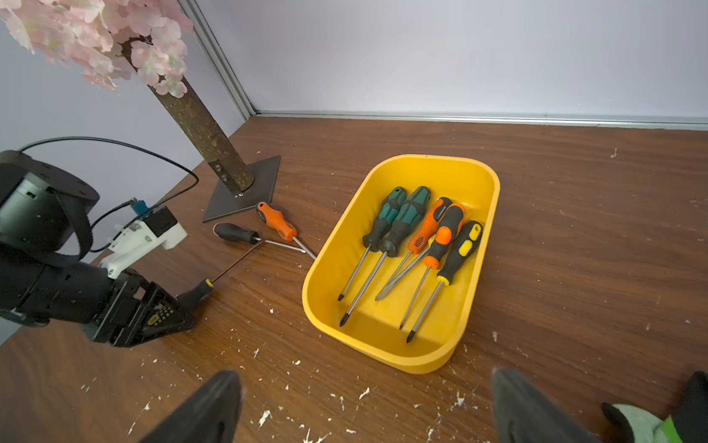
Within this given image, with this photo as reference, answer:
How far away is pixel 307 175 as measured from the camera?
0.57 metres

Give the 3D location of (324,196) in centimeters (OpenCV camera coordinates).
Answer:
(-5.2, -4.1, 51.4)

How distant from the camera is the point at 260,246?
478 mm

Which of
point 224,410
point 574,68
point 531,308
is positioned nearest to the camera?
point 224,410

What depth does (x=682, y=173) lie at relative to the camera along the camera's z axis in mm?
337

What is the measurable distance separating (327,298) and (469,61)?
1.398 ft

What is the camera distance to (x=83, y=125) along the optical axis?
0.56 m

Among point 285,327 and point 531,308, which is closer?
point 531,308

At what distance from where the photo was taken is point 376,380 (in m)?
0.29

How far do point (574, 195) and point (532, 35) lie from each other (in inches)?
8.97

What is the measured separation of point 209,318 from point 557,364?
419 mm

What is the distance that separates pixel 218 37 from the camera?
71.6 cm

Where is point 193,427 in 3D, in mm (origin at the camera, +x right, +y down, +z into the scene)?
(-39, 47, 69)

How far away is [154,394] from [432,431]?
1.110 feet

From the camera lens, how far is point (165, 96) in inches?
16.88

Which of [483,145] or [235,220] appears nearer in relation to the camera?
[483,145]

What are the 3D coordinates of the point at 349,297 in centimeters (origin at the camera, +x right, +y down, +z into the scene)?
(-0.5, 8.9, 35.6)

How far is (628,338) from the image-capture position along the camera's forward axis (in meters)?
0.25

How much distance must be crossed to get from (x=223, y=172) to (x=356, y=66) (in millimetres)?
330

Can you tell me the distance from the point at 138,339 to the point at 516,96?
24.98 inches

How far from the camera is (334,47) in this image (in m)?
0.58

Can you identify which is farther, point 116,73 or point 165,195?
point 165,195

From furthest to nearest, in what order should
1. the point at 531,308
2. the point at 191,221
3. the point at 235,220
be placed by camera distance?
the point at 191,221
the point at 235,220
the point at 531,308
